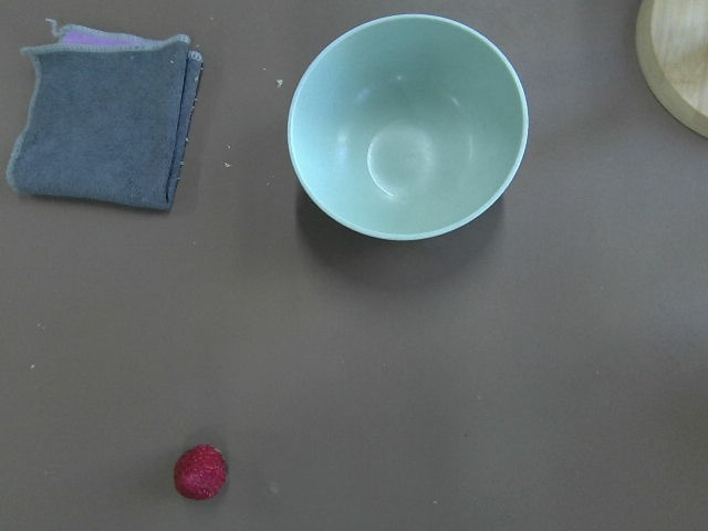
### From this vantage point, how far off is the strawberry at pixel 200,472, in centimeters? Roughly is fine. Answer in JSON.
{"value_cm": 30}

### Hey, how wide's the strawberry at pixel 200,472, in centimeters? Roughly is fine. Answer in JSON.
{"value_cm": 3}

